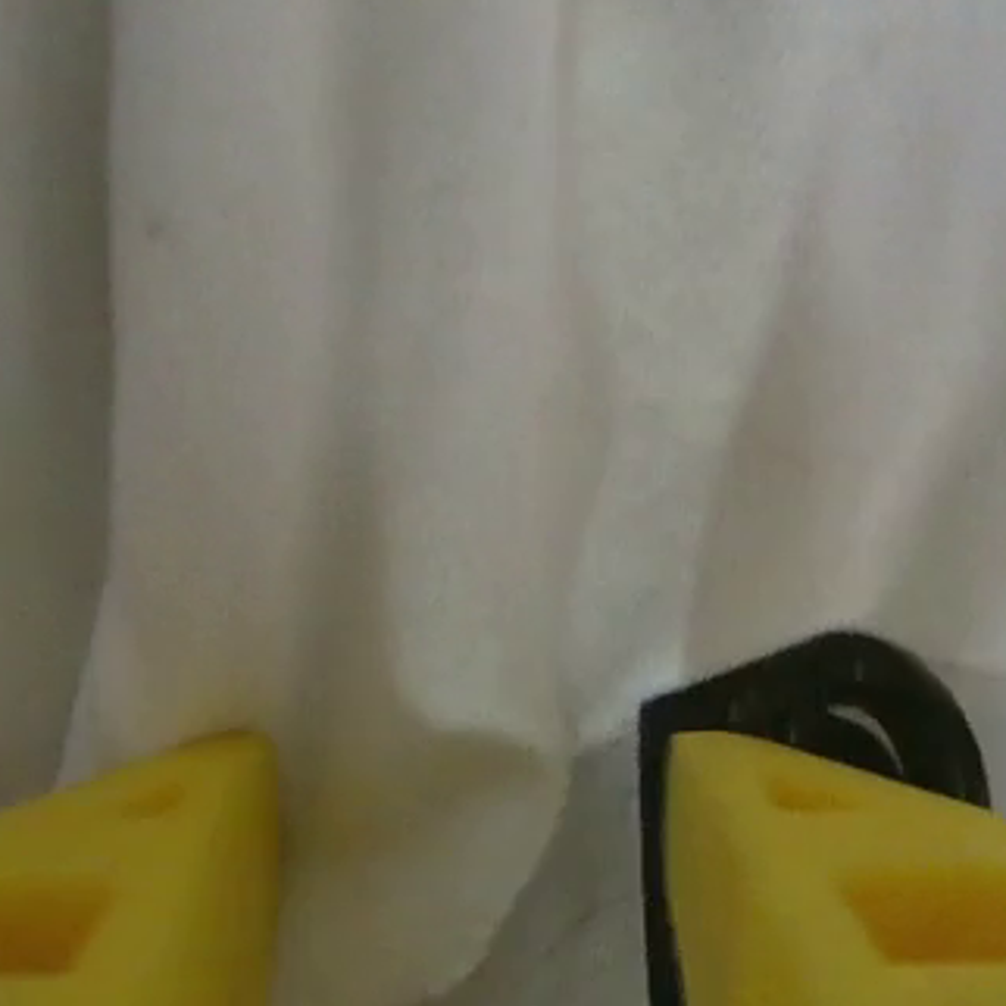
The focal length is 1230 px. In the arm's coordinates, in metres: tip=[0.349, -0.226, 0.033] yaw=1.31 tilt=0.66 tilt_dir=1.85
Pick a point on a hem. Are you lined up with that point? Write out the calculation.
Hem: at (420, 835)
Going straight down, the gripper lands at: (453, 786)
Offset right in the picture ≈ -0.002 m
Offset up in the picture ≈ -0.005 m
Picture right, in the arm's axes = (cos(yaw), sin(yaw)) = (cos(1.31), sin(1.31)) = (0.258, 0.966)
Picture up, in the arm's axes = (-sin(yaw), cos(yaw)) = (-0.966, 0.258)
Move = offset right × picture right + offset up × picture up = -0.002 × (0.258, 0.966) + (-0.005) × (-0.966, 0.258) = (0.004, -0.003) m
New position = tip + move = (0.349, -0.226) + (0.004, -0.003) = (0.353, -0.229) m
Distance to move = √(0.004² + (-0.003)²) = 0.005 m
Lined up (within 0.02 m)? 0.005 < 0.02, so yes
